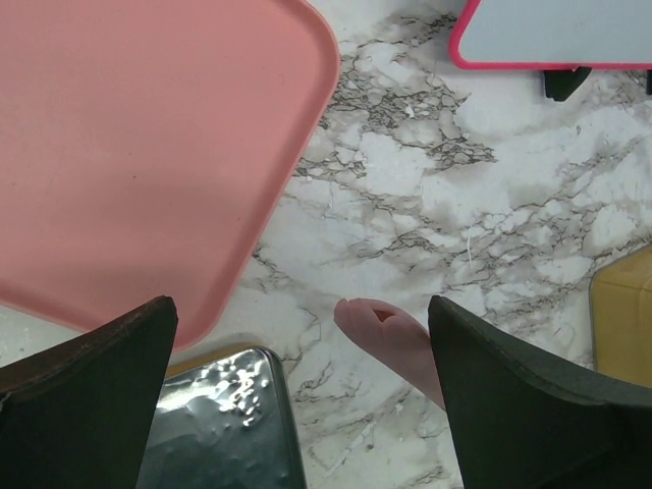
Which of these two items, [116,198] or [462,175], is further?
[462,175]

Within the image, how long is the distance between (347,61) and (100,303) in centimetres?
21.0

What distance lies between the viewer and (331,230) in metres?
0.297

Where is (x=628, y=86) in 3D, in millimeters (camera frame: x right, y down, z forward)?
(287, -150, 419)

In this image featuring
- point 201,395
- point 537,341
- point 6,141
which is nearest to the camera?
point 6,141

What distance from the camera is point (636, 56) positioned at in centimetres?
36.3

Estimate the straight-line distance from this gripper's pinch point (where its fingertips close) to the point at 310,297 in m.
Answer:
0.148

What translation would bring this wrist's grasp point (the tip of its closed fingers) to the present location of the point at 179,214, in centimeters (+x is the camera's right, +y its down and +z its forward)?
(-7.4, -3.8, 10.1)

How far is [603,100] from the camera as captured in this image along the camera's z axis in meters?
0.405

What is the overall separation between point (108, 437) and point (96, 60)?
0.647ft

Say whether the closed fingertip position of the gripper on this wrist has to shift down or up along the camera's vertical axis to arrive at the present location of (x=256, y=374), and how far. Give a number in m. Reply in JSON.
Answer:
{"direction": "down", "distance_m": 0.063}

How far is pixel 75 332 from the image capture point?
0.775ft

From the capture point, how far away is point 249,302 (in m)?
0.277

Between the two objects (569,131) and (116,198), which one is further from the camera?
(569,131)

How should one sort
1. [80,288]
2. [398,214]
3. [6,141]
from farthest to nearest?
[398,214] → [80,288] → [6,141]

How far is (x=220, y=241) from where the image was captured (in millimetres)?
262

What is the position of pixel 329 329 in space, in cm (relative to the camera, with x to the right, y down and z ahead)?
(0.2, 5.9, 30.5)

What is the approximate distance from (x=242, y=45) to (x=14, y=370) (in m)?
0.220

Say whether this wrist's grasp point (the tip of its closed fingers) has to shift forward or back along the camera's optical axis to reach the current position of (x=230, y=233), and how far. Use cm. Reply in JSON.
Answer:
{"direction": "forward", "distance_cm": 11.6}

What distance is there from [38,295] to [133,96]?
115 mm

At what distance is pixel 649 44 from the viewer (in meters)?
0.358

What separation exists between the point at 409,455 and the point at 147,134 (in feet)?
0.996

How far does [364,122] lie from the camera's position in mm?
298

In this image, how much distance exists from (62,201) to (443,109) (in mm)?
256

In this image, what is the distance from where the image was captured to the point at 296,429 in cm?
30.3

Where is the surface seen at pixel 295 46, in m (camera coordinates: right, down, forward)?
(-0.018, -0.120, 0.268)

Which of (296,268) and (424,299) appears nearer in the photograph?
(296,268)
